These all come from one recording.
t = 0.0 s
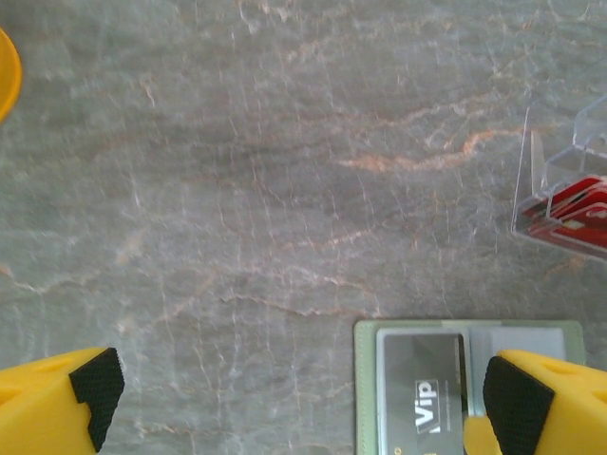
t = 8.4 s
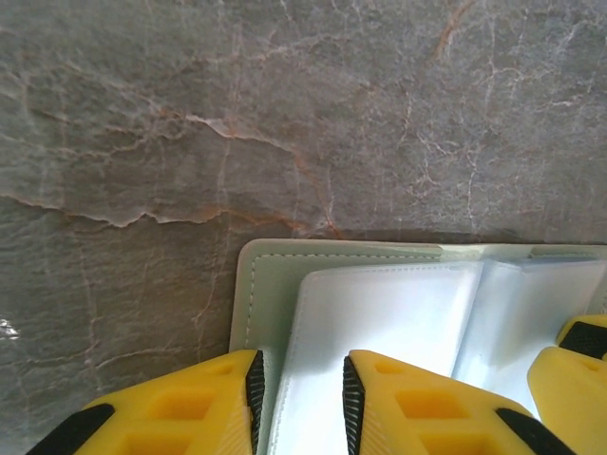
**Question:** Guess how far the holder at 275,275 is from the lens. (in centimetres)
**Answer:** 9.2

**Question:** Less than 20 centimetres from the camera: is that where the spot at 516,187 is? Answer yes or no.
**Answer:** Yes

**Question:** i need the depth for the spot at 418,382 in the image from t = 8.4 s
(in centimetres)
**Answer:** 7.3

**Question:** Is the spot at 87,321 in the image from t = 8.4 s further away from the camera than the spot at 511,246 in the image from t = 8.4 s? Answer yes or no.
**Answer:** No

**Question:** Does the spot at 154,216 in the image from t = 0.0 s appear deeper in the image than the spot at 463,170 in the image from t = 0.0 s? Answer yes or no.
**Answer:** No

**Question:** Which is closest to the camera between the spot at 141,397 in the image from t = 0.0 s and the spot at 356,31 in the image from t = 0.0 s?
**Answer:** spot at 141,397 in the image from t = 0.0 s

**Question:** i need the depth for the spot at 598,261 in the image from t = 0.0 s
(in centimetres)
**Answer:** 27.3

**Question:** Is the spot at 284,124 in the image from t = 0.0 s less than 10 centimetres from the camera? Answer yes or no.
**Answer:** No

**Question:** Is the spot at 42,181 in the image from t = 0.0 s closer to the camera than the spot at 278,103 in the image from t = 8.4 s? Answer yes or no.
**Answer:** No

